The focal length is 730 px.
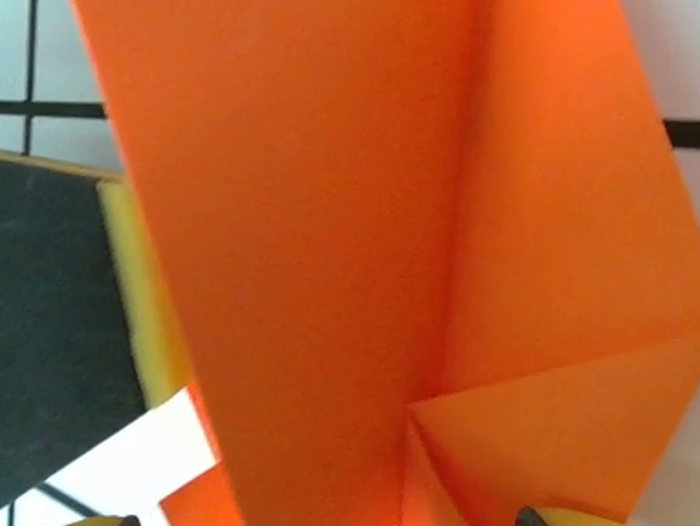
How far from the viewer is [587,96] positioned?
0.336 feet

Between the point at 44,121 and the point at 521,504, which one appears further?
the point at 44,121

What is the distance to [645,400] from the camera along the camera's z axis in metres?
0.099

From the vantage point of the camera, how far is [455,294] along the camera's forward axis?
111 mm

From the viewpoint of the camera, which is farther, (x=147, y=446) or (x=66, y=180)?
(x=147, y=446)

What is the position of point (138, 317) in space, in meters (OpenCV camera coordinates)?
(-0.031, 0.008, 0.105)

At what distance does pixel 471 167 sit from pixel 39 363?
0.070 meters

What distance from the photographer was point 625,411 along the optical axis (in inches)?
3.92

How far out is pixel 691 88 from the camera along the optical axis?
3.91 inches

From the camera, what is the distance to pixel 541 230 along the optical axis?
106 millimetres

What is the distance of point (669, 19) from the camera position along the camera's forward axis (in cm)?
10.1

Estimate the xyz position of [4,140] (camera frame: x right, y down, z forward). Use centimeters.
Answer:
(-9.5, -3.4, 19.4)

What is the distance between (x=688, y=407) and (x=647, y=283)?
18 mm

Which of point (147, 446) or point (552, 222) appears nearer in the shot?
point (552, 222)

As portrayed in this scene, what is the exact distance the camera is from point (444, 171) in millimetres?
107

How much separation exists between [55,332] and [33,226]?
16mm

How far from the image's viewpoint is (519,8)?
0.347ft

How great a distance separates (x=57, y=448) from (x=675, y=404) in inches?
3.46

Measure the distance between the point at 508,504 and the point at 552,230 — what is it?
0.129 ft

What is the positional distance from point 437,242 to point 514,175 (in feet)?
0.049

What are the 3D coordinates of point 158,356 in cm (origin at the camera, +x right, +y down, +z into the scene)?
(-2.9, 1.4, 10.7)
